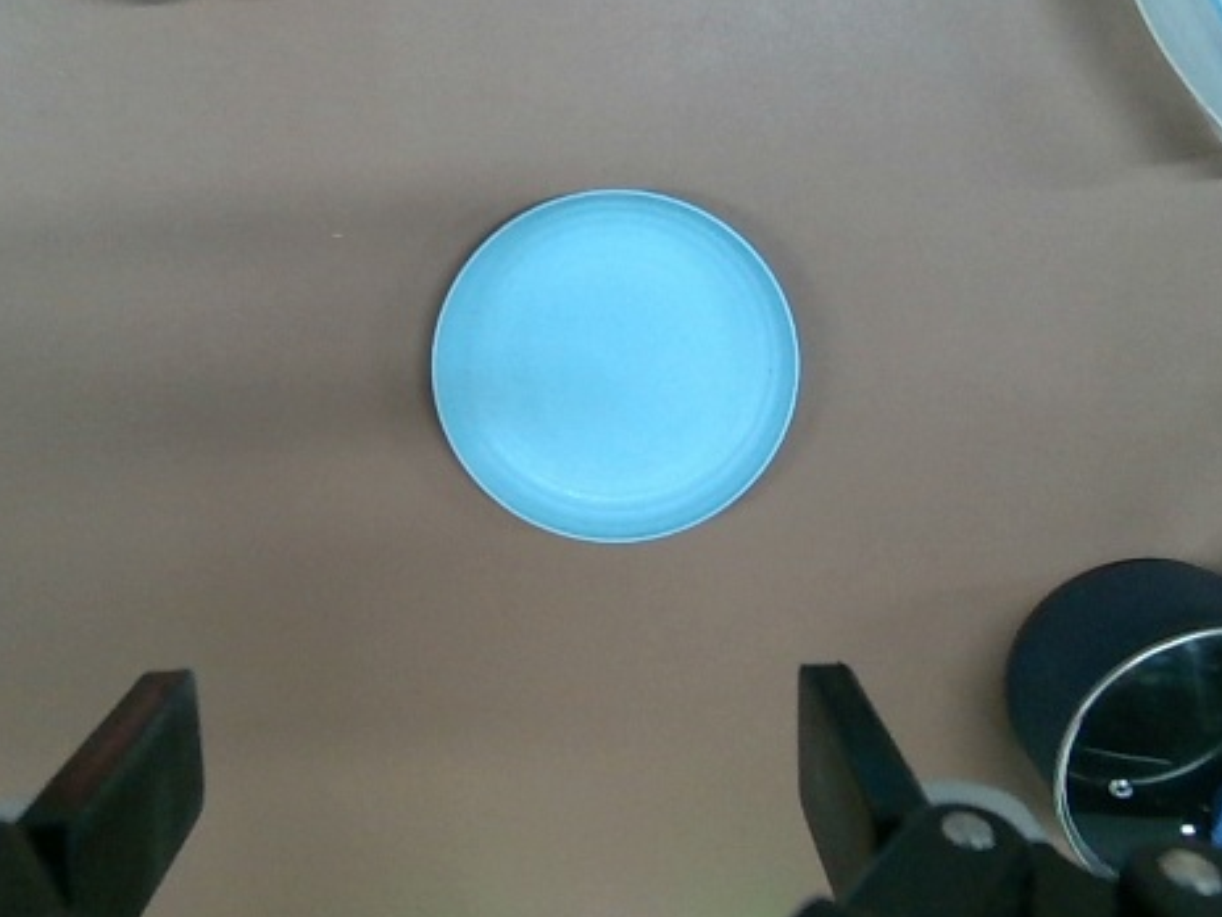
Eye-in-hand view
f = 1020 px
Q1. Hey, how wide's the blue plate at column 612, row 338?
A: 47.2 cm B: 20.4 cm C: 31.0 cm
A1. B: 20.4 cm

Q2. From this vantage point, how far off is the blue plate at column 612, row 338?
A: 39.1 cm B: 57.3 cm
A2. B: 57.3 cm

